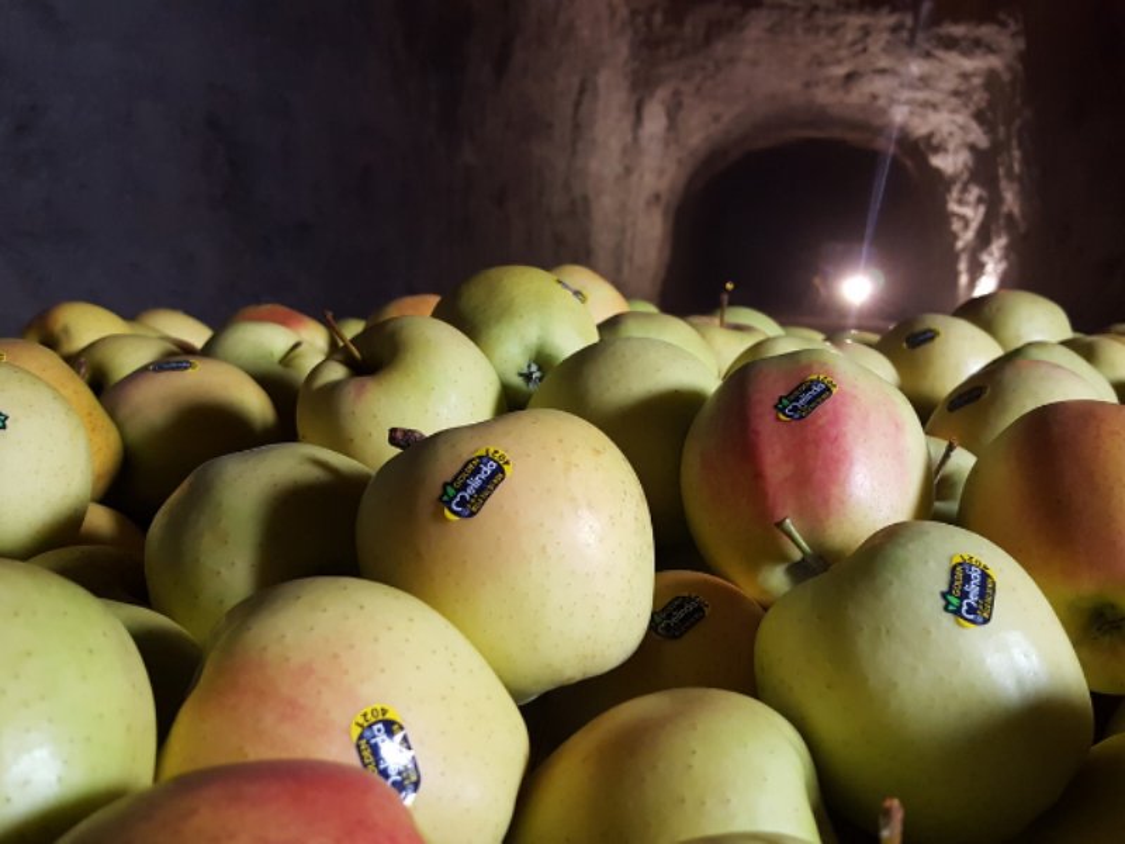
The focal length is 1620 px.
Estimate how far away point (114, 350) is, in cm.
66.7
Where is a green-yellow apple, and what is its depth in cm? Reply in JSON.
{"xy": [519, 543], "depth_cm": 41.8}
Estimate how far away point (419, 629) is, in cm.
38.8
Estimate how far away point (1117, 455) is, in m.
0.457
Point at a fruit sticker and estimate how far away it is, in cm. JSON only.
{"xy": [387, 750], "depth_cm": 36.2}
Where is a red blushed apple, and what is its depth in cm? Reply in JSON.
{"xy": [799, 466], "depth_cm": 46.9}
